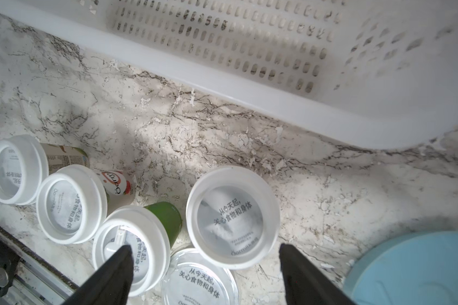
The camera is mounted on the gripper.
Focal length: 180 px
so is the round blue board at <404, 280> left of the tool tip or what no
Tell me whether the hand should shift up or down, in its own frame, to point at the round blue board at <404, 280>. For pointing at the round blue board at <404, 280>, the required vertical shift in the gripper's frame is down.
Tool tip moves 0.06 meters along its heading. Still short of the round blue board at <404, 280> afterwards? no
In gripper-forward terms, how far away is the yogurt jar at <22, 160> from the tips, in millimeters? Approximately 95 millimeters.
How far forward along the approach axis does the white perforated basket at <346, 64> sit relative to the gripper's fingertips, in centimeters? 12 centimeters more.
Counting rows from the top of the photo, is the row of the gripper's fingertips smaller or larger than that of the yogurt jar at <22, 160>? The row number is larger for the gripper's fingertips.
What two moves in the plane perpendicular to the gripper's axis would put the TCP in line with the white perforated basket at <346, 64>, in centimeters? It's 13 centimeters right and 8 centimeters up in the gripper's frame.
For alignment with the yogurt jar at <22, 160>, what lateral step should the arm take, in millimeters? Close to 179 millimeters left.
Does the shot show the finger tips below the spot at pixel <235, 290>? No.
